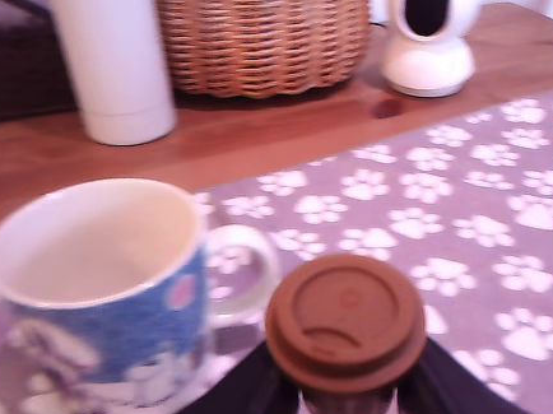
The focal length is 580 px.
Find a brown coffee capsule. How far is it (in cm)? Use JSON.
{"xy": [344, 315], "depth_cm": 10.9}
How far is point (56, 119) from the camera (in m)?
0.491
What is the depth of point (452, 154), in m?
0.428
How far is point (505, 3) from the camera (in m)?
0.747
